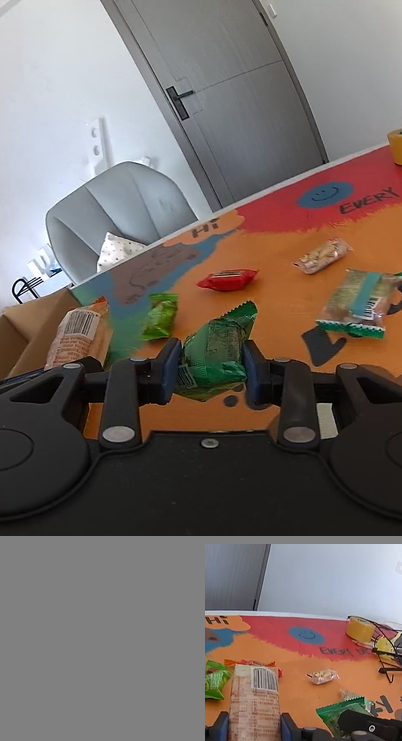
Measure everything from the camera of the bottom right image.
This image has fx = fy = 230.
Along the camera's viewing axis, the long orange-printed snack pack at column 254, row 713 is 13.2 cm out.
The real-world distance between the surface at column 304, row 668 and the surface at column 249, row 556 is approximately 176.5 cm.
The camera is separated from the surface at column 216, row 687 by 28.1 cm.
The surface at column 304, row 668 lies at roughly 43.3 cm from the camera.
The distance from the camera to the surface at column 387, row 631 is 85.8 cm.
